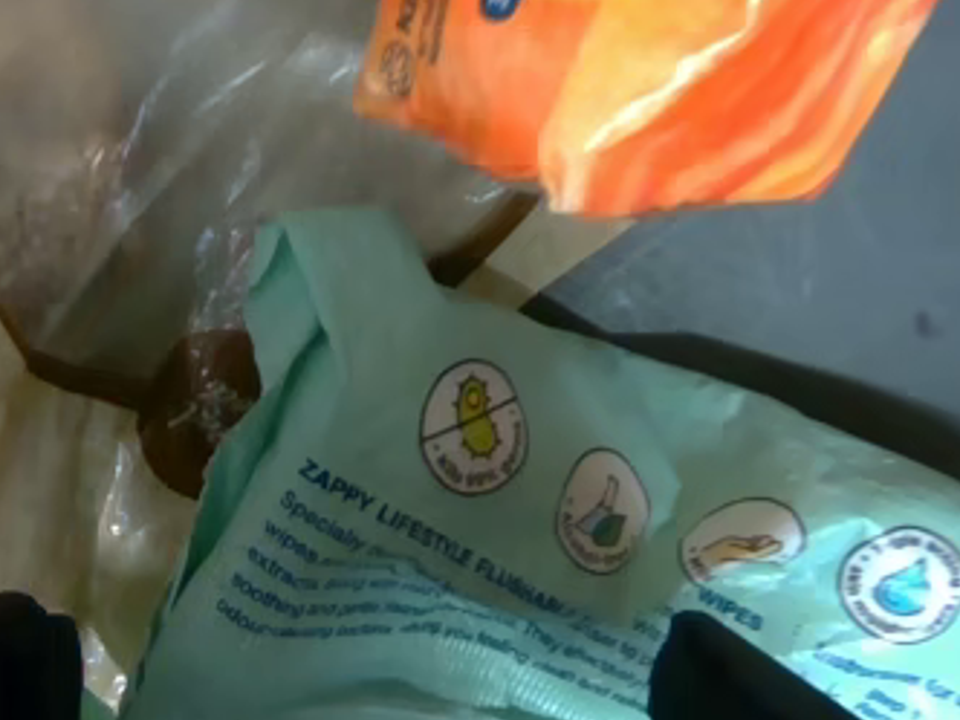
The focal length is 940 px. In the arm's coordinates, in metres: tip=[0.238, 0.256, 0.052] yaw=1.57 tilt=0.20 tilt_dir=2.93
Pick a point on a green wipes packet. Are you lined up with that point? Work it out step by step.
Green wipes packet: pixel (498, 490)
Going straight down, the gripper lands at: (347, 649)
Offset right in the picture ≈ 0.014 m
Offset up in the picture ≈ 0.020 m
Picture right, in the arm's axes = (cos(yaw), sin(yaw)) = (cos(1.57), sin(1.57)) = (0.001, 1.000)
Picture up, in the arm's axes = (-sin(yaw), cos(yaw)) = (-1.000, 0.001)
Move = offset right · picture right + offset up · picture up = 0.014 · (0.001, 1.000) + 0.020 · (-1.000, 0.001) = (-0.020, 0.014) m
Goal = tip + move = (0.238, 0.256) + (-0.020, 0.014) = (0.218, 0.270) m
Length of the move = √((-0.020)² + 0.014²) = 0.024 m
Lined up (within 0.02 m)? 0.024 ≥ 0.02, so no
